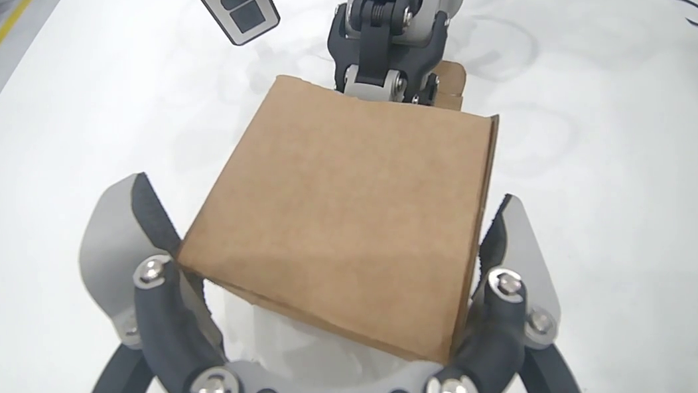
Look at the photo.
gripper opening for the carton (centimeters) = 8.1
